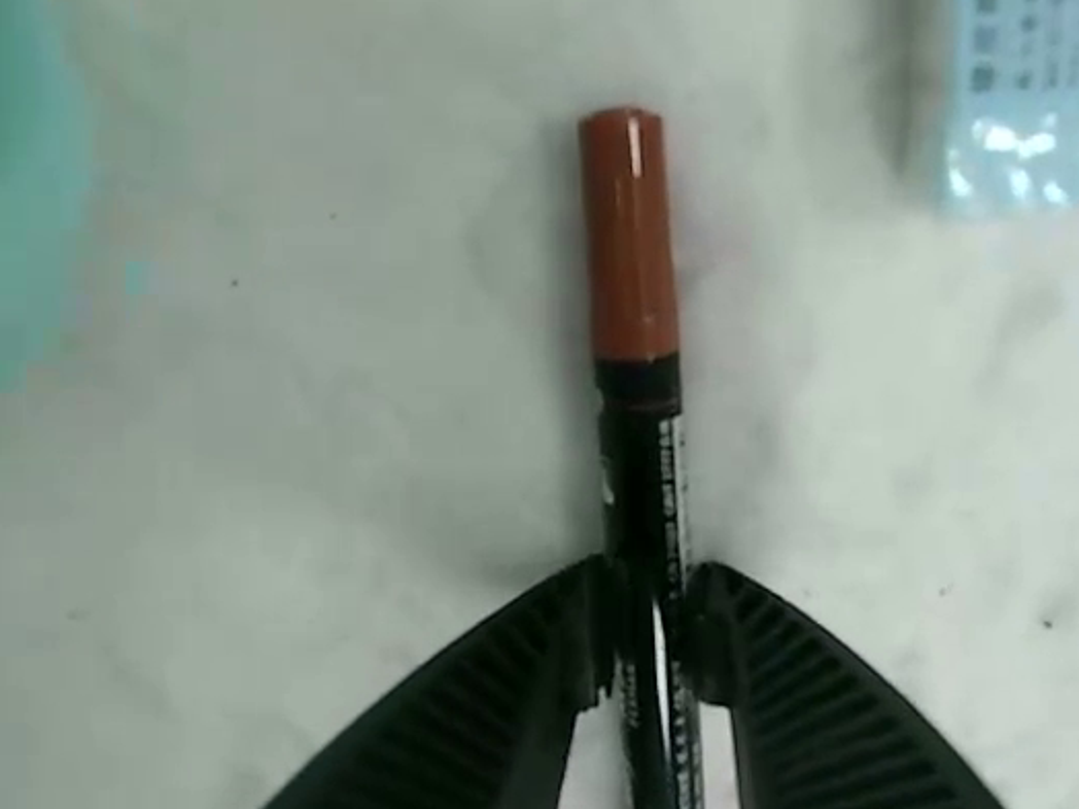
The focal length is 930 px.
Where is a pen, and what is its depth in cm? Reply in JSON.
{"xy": [622, 155], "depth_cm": 11.2}
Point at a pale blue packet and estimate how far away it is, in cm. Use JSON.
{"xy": [1020, 46], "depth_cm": 11.0}
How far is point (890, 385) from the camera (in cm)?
13.2
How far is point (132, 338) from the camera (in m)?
0.121
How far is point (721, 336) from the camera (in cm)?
12.9
